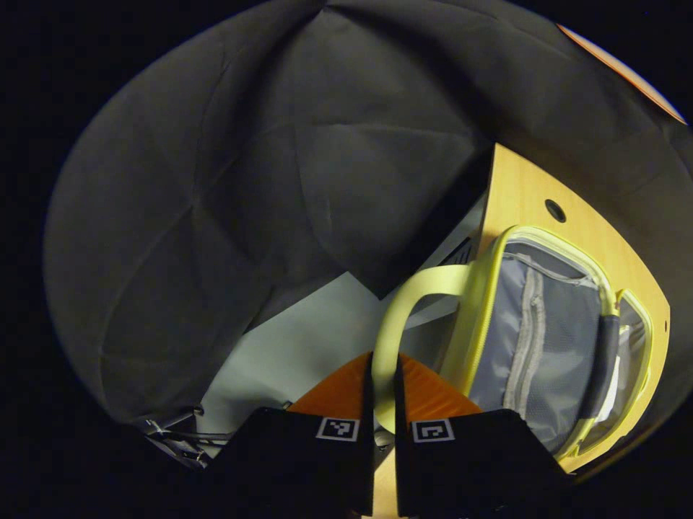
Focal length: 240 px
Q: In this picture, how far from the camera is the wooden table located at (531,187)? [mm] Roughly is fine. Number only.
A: 300
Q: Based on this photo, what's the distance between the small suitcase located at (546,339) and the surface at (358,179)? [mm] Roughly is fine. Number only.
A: 428
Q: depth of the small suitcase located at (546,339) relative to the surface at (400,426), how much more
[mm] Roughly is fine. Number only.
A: 78
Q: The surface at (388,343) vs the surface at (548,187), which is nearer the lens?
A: surface at (388,343)
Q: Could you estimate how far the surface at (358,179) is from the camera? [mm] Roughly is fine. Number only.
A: 436
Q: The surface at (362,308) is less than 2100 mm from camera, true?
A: Yes
